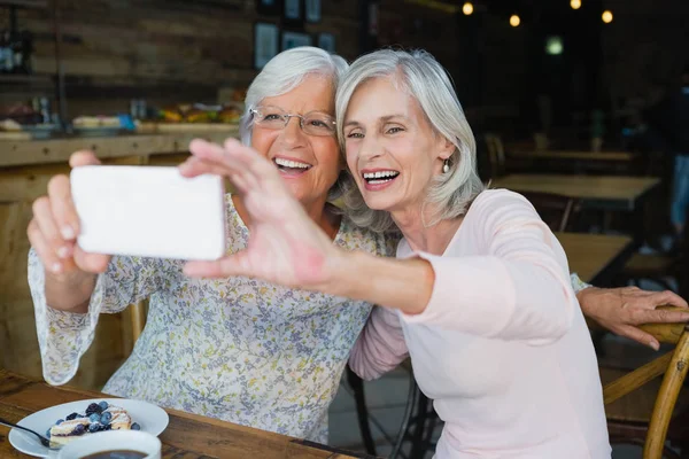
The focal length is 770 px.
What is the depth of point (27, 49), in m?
4.477
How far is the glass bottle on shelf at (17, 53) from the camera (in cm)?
440.2
